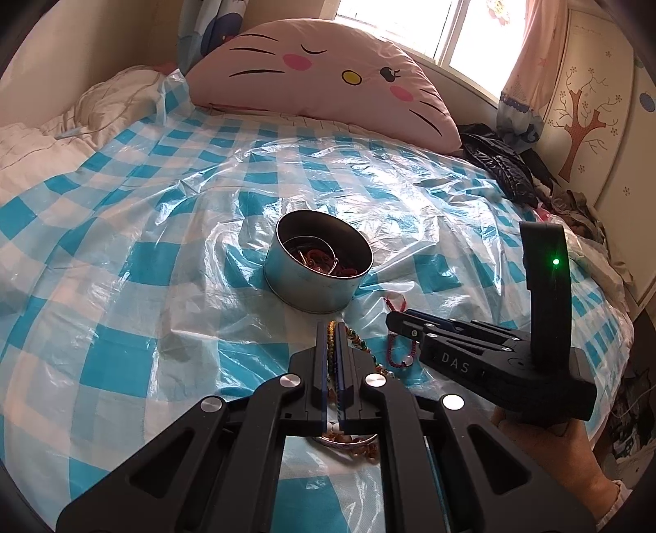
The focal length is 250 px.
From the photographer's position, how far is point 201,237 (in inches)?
9.48

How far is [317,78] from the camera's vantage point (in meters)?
0.675

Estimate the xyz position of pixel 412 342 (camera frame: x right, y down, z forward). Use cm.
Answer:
(7.9, 6.9, 21.5)

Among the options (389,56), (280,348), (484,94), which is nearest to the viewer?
(280,348)

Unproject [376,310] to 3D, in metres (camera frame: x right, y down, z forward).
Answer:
(0.050, 0.043, 0.244)

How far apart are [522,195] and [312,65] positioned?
2.974 ft

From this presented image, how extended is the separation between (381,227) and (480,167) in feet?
2.677

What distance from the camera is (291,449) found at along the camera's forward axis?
0.377 ft

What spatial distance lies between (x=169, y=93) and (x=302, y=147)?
404 millimetres

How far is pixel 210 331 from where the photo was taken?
176 millimetres

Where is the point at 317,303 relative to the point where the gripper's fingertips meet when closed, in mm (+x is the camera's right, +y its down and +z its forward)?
(-7, -3, 92)

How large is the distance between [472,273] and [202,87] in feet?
2.889

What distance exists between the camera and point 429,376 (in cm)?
18.8

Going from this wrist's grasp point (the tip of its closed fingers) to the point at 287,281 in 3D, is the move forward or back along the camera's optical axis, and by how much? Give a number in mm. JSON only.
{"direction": "forward", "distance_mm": 85}

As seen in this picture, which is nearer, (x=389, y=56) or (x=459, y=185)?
(x=459, y=185)

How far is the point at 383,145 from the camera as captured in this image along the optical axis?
74.1cm

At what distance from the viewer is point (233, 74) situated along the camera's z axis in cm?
58.9

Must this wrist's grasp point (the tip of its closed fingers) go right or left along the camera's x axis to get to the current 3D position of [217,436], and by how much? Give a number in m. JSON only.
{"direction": "left", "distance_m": 0.030}

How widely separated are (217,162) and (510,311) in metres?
0.553

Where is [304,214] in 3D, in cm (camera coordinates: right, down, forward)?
(-2.3, -5.6, 26.2)

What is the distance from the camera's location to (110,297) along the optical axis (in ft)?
0.513

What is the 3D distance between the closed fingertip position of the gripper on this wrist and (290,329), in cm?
8.0

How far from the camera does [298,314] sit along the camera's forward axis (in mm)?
219

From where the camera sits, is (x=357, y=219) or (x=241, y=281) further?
(x=357, y=219)

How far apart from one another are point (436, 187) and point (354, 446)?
654 mm

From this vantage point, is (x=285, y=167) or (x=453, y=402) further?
(x=285, y=167)

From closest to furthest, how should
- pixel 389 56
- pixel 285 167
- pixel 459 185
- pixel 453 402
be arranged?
pixel 453 402 < pixel 285 167 < pixel 459 185 < pixel 389 56
